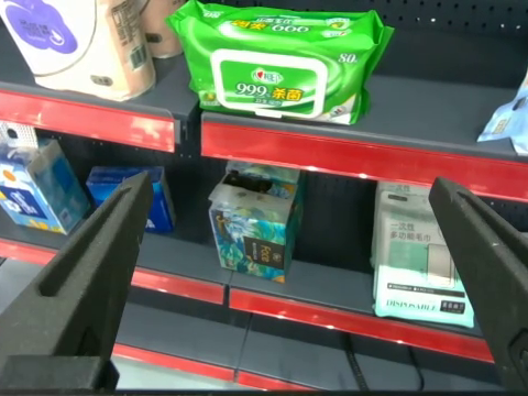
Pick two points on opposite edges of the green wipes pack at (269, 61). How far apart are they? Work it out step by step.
Real span ≈ 18.6 cm
Endpoints: (186, 57), (372, 68)
Apparent span = sqrt((372 - 186)^2 + (68 - 57)^2) = 186 px
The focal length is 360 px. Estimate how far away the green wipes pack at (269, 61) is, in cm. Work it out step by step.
Distance from the camera = focal length * real span / apparent span = 360 * 18.6 / 186 = 36.0 cm
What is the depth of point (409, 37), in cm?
55.5
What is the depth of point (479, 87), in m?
0.465
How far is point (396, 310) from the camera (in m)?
0.646
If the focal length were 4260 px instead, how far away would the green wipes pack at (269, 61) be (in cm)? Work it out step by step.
Distance from the camera = focal length * real span / apparent span = 4260 * 18.6 / 186 = 426.0 cm
